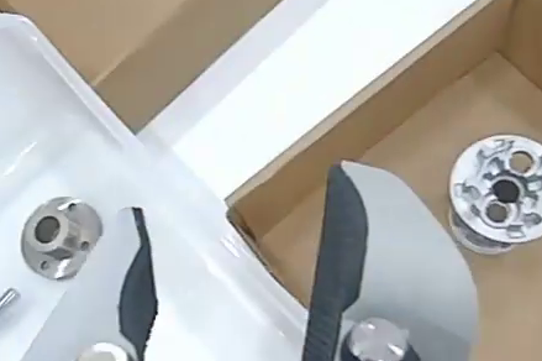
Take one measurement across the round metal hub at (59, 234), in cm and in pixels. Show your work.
Physical size ≈ 5.5 cm
Endpoints: (37, 272), (80, 200)
Apparent size = sqrt((80 - 37)^2 + (272 - 200)^2) = 84 px
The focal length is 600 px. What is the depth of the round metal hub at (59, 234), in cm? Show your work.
Depth = focal length * physical size / apparent size = 600 * 5.5 / 84 = 39.3 cm
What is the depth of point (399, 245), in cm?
9.8
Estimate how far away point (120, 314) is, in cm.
9.9
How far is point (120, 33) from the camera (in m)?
0.45
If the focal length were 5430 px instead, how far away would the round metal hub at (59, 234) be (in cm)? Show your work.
Depth = focal length * physical size / apparent size = 5430 * 5.5 / 84 = 355.5 cm
